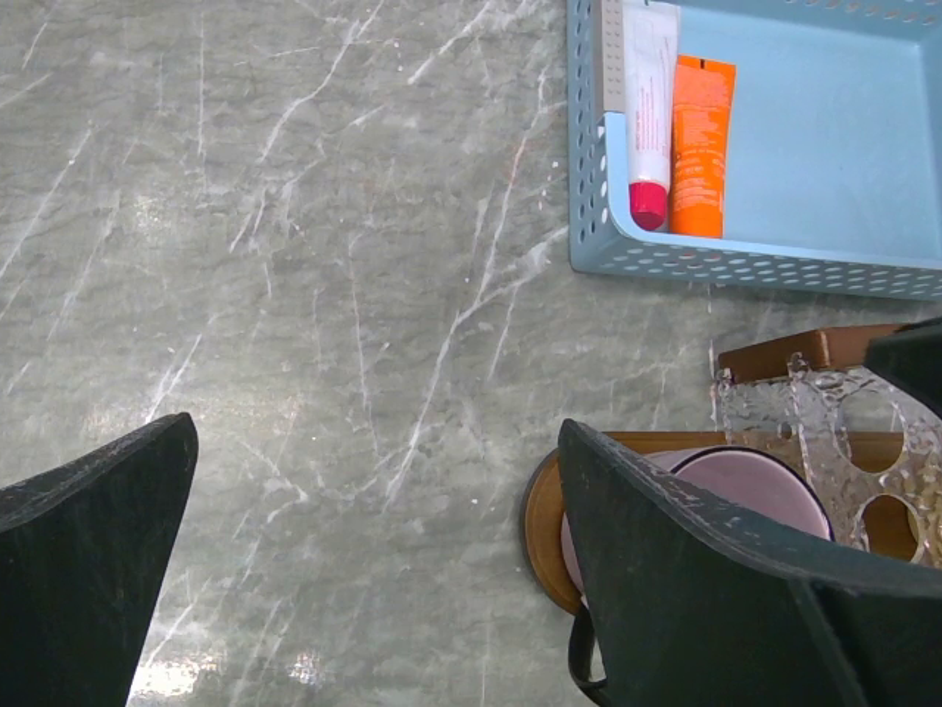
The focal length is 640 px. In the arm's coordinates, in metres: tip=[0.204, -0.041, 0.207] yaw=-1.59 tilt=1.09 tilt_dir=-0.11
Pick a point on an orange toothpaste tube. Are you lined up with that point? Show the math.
Orange toothpaste tube: pixel (702, 77)
Going straight down, the gripper lands at: (322, 459)
Offset right in the image ≈ 0.230 m
Offset up in the image ≈ 0.244 m
Image right, in the arm's axes = (cos(yaw), sin(yaw)) = (cos(-1.59), sin(-1.59)) = (-0.019, -1.000)
Image up, in the arm's axes = (-sin(yaw), cos(yaw)) = (1.000, -0.019)
Move = offset right * image right + offset up * image up = 0.230 * (-0.019, -1.000) + 0.244 * (1.000, -0.019) = (0.240, -0.235) m
Goal = tip + move = (0.204, -0.041) + (0.240, -0.235) = (0.444, -0.276) m
Length of the move = sqrt(0.240^2 + (-0.235)^2) = 0.336 m
Lined up (within 0.02 m)? 0.336 >= 0.02, so no
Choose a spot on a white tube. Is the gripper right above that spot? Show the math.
White tube: pixel (651, 177)
Going straight down, the gripper lands at: (322, 459)
Offset right in the image ≈ 0.181 m
Offset up in the image ≈ 0.164 m
Image right, in the arm's axes = (cos(yaw), sin(yaw)) = (cos(-1.59), sin(-1.59)) = (-0.019, -1.000)
Image up, in the arm's axes = (-sin(yaw), cos(yaw)) = (1.000, -0.019)
Move = offset right * image right + offset up * image up = 0.181 * (-0.019, -1.000) + 0.164 * (1.000, -0.019) = (0.161, -0.184) m
Goal = tip + move = (0.204, -0.041) + (0.161, -0.184) = (0.365, -0.225) m
Length of the move = sqrt(0.161^2 + (-0.184)^2) = 0.244 m
Lined up (within 0.02 m)? 0.244 >= 0.02, so no
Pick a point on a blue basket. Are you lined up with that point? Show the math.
Blue basket: pixel (876, 190)
Going straight down, the gripper lands at: (322, 459)
Offset right in the image ≈ 0.364 m
Offset up in the image ≈ 0.185 m
Image right, in the arm's axes = (cos(yaw), sin(yaw)) = (cos(-1.59), sin(-1.59)) = (-0.019, -1.000)
Image up, in the arm's axes = (-sin(yaw), cos(yaw)) = (1.000, -0.019)
Move = offset right * image right + offset up * image up = 0.364 * (-0.019, -1.000) + 0.185 * (1.000, -0.019) = (0.178, -0.368) m
Goal = tip + move = (0.204, -0.041) + (0.178, -0.368) = (0.382, -0.409) m
Length of the move = sqrt(0.178^2 + (-0.368)^2) = 0.409 m
Lined up (within 0.02 m)? 0.409 >= 0.02, so no
